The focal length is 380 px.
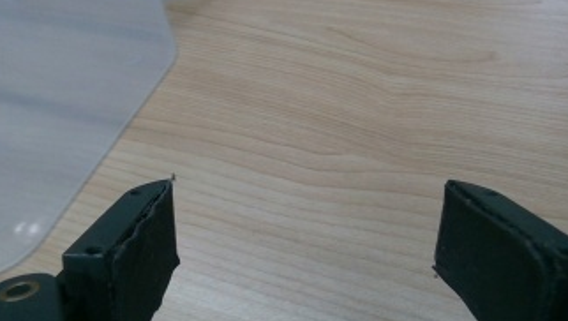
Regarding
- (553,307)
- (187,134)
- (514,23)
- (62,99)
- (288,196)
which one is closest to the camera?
(553,307)

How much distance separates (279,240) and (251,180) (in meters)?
0.034

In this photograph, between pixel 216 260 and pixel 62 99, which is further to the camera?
pixel 62 99

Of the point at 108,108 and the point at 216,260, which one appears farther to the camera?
the point at 108,108

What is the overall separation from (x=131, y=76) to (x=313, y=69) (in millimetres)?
110

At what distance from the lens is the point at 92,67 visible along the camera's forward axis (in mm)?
240

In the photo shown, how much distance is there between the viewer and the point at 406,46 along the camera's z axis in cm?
23.6

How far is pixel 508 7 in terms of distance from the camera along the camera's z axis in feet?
0.839

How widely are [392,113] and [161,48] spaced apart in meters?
0.151

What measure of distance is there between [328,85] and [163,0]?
6.01 inches

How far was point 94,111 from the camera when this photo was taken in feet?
0.707

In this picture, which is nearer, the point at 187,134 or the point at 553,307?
the point at 553,307

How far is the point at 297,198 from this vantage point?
175mm

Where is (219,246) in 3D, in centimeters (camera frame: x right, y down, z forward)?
(-2.8, 3.7, 16.2)

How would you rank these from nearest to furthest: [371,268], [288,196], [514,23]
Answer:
1. [371,268]
2. [288,196]
3. [514,23]

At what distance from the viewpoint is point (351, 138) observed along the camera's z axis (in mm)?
195

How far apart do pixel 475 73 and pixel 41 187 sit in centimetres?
23.8

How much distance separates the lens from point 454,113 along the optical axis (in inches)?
7.94

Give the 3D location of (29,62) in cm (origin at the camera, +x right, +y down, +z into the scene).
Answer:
(-16.6, -6.4, 24.6)

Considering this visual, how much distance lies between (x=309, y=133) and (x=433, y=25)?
0.391 feet

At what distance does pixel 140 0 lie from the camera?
28.5 centimetres

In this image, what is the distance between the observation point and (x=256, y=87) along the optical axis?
221 millimetres

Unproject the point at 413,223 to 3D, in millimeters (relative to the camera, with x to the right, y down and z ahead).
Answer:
(55, 27, 165)
